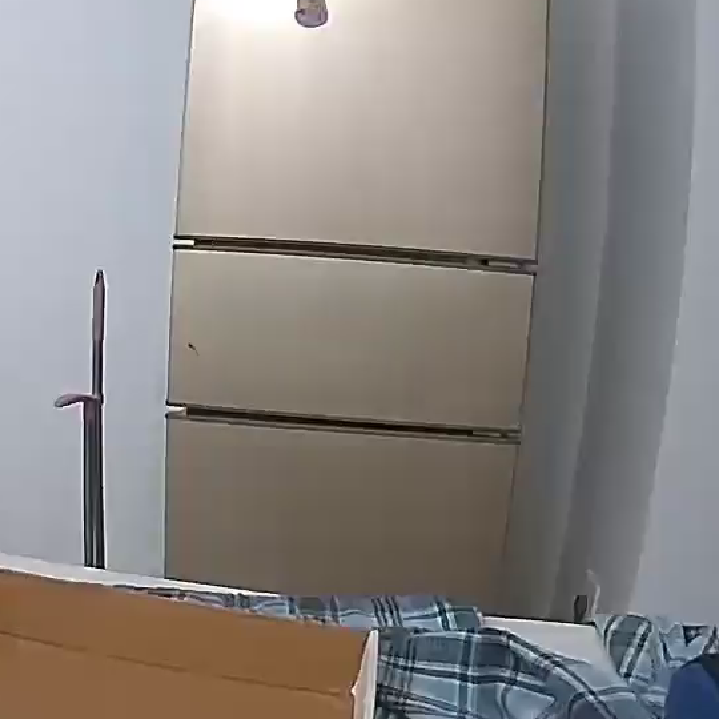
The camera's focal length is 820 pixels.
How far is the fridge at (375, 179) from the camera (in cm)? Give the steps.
Physical size ≈ 51.1 cm
Opposite edges: (181, 165), (539, 191)
Size in the image = √((539 − 181)² + (191 − 165)²) = 359 px
Distance = focal length × physical size ÷ size in the image = 820 × 51.1 ÷ 359 = 116.7 cm
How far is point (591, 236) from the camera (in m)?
1.602
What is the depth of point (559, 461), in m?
1.698
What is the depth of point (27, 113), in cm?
160.4
